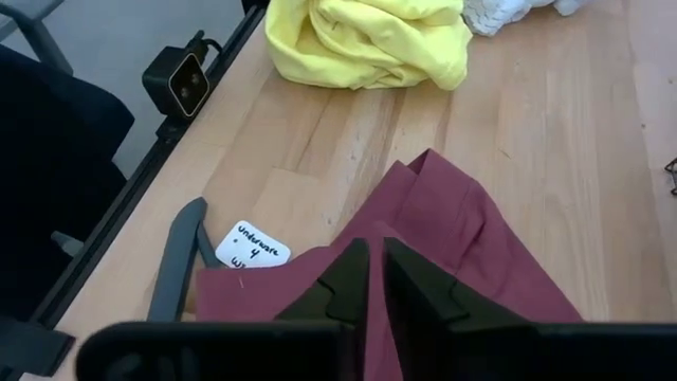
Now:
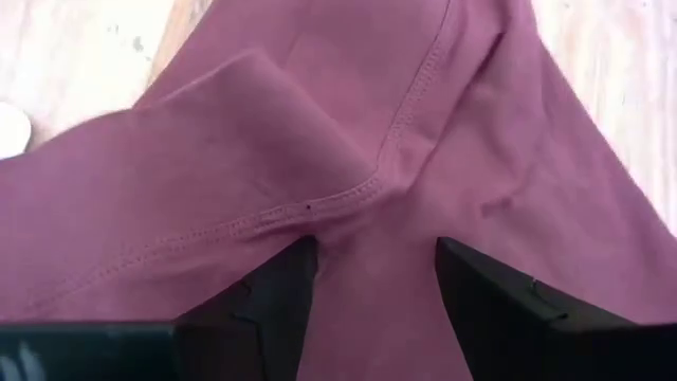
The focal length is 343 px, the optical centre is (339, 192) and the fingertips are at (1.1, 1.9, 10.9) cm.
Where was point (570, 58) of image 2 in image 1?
[527, 233]
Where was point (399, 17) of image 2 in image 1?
[441, 215]
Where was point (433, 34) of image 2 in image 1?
[453, 221]
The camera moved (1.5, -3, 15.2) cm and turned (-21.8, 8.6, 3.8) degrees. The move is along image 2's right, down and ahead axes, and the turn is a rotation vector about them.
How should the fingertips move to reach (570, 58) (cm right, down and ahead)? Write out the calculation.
Same point in image 1: (527, 233)
Lens distortion: small
With the camera's turn undone = (527, 233) rotated by (21.8, -8.6, -3.8) degrees = (467, 91)
Parallax in x = 467 - 570 = -103 px
Pixels from centre = 467 - 339 = 128 px
Depth = (focal length × move right - pixels from centre × move ahead) / parallax = (343 × 1.5 - 128 × 15.2) / (-103) = (514.5 - 1945.6) / (-103) = -1431.1 / (-103) = 13.9 cm
Right of the camera = (x - centre x) × depth / focal length = (570 - 339) × 13.9 / 343 = 9.4 cm
Down from the camera = (y - centre y) × depth / focal length = (58 - 192) × 13.9 / 343 = -5.4 cm
From the fingertips = (right, down, depth) - fingertips = (9.4, -5.4, 13.9) - (1.1, 1.9, 10.9) = (8.3, -7.3, 3.0) cm
Is that point where the fingertips would close? no
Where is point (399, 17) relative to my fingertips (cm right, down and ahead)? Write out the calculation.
Same point in image 1: (441, 215)
Lens distortion: small
With the camera's turn undone = (441, 215) rotated by (21.8, -8.6, -3.8) degrees = (387, 77)
Parallax in y = 77 - 17 = 60 px
Pixels from centre = 77 - 192 = -115 px
Depth = (focal length × move down - pixels from centre × move ahead) / parallax = (343 × (-3) - (-115) × 15.2) / 60 = (-1029 - (-1748)) / 60 = 719 / 60 = 12.0 cm
Right of the camera = (x - centre x) × depth / focal length = (399 - 339) × 12.0 / 343 = 2.1 cm
Down from the camera = (y - centre y) × depth / focal length = (17 - 192) × 12.0 / 343 = -6.1 cm
From the fingertips = (right, down, depth) - fingertips = (2.1, -6.1, 12.0) - (1.1, 1.9, 10.9) = (1.0, -8.0, 1.1) cm
Is that point where the fingertips would close? no
